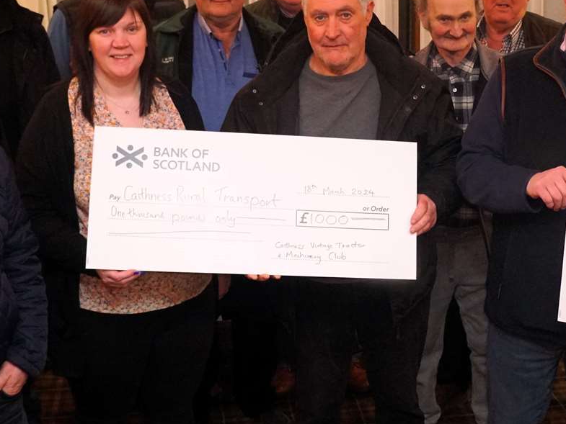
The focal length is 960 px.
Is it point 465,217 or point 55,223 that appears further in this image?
point 465,217

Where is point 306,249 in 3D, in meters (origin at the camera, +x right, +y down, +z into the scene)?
(0.06, 0.10, 2.55)

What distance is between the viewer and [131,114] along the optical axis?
8.71 ft

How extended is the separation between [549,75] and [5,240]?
1.40 meters

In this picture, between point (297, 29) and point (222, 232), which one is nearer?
point (222, 232)

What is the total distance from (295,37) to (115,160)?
103cm

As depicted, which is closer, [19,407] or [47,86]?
[19,407]

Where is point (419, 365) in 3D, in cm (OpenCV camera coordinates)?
(47, 52, 330)

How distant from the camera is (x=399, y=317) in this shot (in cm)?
276

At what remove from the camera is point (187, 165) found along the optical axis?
256 cm

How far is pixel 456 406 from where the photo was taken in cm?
391

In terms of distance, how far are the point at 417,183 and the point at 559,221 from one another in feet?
1.42

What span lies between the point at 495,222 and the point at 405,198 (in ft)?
0.86

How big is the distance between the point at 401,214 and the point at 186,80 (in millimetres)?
1261

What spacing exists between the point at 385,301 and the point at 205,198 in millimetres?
603

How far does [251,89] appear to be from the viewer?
2723 millimetres

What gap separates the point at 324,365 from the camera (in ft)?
9.17

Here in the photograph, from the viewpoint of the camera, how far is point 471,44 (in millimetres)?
3281

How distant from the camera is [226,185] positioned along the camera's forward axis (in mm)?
2565

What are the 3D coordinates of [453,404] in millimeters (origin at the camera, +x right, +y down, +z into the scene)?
(694, 782, 3924)

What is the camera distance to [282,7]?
4040 millimetres
